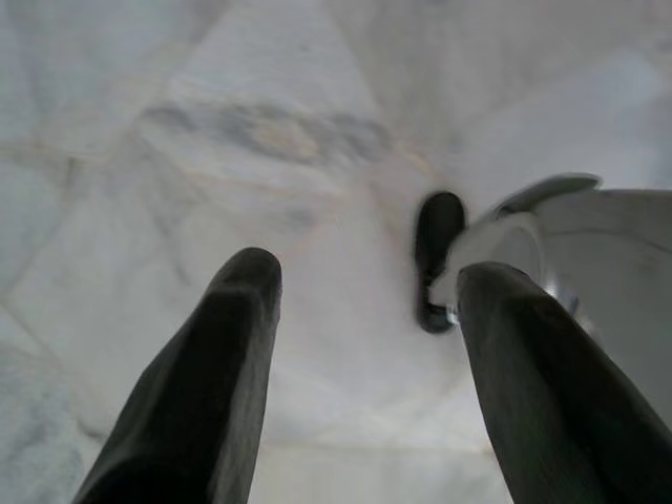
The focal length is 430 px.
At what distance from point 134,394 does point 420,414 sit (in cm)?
62.9

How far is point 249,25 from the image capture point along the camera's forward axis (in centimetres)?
62.1

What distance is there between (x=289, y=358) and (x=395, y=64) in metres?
0.455

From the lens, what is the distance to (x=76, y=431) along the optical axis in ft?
2.289

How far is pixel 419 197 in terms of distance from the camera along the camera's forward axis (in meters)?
0.605

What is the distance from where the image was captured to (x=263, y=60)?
622mm

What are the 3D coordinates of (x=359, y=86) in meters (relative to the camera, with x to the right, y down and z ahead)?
(0.032, -0.232, 0.606)

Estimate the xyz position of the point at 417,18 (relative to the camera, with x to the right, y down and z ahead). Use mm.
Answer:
(111, -321, 589)

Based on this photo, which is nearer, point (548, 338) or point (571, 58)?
point (548, 338)

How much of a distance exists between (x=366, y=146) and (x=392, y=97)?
0.077 metres

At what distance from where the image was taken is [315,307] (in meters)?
0.636

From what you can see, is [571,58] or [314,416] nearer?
[571,58]

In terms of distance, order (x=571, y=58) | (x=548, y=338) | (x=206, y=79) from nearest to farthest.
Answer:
(x=548, y=338)
(x=571, y=58)
(x=206, y=79)

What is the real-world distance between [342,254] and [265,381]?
1.757 ft

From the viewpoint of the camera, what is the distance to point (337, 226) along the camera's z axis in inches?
24.52

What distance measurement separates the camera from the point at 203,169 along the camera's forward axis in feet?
2.111

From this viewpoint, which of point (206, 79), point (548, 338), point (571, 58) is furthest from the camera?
point (206, 79)

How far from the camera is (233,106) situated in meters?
0.632

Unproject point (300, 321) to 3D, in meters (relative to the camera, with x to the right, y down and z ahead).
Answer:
(-0.055, 0.108, 0.640)

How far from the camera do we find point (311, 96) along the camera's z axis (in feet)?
2.021

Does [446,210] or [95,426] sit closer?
[446,210]

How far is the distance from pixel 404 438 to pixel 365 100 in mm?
500

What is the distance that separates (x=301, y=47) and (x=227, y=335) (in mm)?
627
